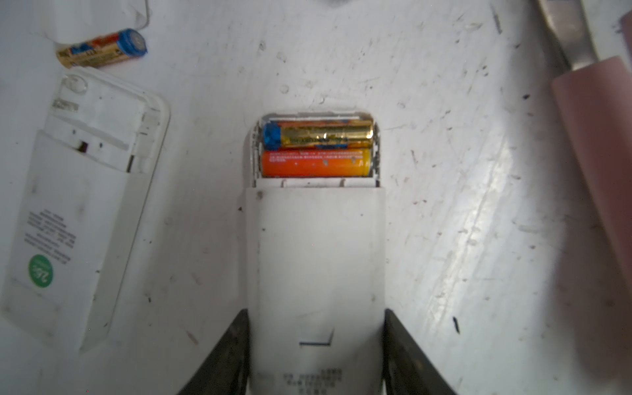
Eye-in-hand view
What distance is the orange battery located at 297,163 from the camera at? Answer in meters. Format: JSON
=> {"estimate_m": 0.086}
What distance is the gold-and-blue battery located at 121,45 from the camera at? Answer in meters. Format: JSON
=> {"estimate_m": 0.103}
